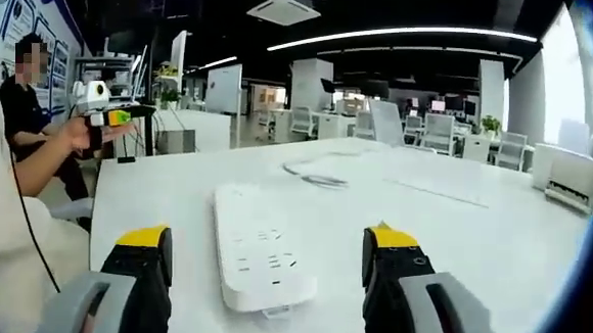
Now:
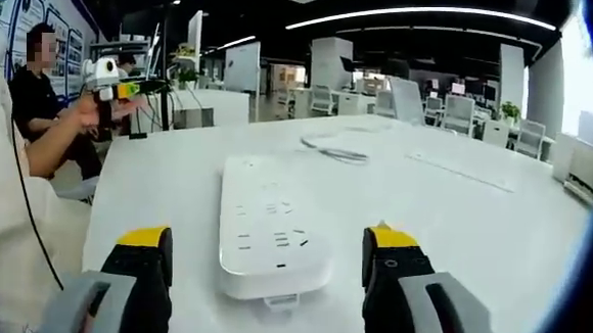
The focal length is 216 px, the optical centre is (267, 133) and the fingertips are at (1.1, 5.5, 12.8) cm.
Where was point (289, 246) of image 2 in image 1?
[281, 266]
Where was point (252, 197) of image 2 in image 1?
[244, 225]
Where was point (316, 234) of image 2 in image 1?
[303, 256]
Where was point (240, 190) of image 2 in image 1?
[233, 218]
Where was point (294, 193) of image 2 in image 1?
[281, 220]
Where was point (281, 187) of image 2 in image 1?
[269, 215]
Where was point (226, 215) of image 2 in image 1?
[223, 241]
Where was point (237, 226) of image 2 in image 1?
[234, 251]
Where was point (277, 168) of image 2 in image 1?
[264, 196]
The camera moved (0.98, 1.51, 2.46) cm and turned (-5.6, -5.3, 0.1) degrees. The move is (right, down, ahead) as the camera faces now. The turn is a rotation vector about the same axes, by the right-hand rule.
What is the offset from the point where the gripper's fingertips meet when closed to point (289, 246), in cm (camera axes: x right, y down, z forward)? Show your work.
In image 1: (281, 266)
Lens distortion: noticeable, but triangulation still works here
Corrected for the turn = (281, 266) rotated by (5.6, 5.3, -0.1) degrees = (300, 240)
Disparity in x = 300 - 289 = 11 px
Pixels from centre = 300 - 267 = 33 px
Depth = (focal length * move right - pixels from centre * move ahead) / disparity = (216 * 0.98 - 33 * 2.46) / 11 = (211.68 - 81.18) / 11 = 130.5 / 11 = 11.9 cm
Right of the camera ≈ 1.4 cm
Down from the camera ≈ 6.9 cm
From the fingertips = (right, down, depth) - fingertips = (1.4, 6.9, 11.9) - (1.1, 5.5, 12.8) = (0.3, 1.4, -0.9) cm
If I closed now, would that point be between the fingertips? maybe
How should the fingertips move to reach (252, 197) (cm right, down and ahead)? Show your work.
In image 1: (244, 225)
Lens distortion: too large to triangulate
Depth ≈ 18.6 cm
Right of the camera ≈ -1.4 cm
Down from the camera ≈ 5.7 cm
From the fingertips = (right, down, depth) - fingertips = (-1.4, 5.7, 18.6) - (1.1, 5.5, 12.8) = (-2.5, 0.2, 5.8) cm
If I closed now, would that point be between the fingertips? no
